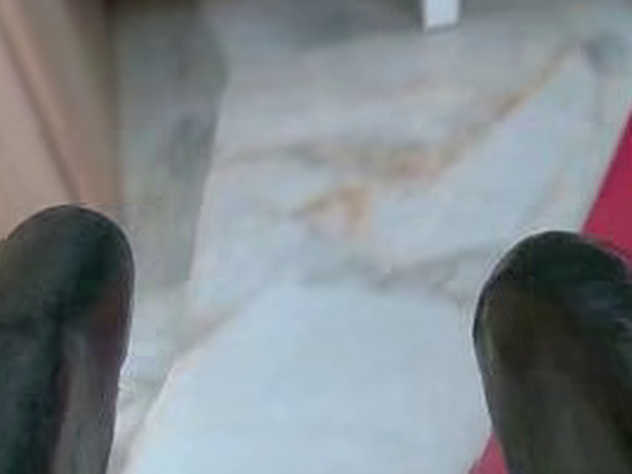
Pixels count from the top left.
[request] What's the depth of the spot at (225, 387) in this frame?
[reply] Around 80cm.
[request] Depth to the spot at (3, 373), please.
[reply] 7cm or so.
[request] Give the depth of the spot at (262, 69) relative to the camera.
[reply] 105cm, roughly.
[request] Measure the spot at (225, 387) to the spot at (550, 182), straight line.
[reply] Roughly 36cm.
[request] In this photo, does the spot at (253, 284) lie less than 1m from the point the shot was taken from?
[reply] yes
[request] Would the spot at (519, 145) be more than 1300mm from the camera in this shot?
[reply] no
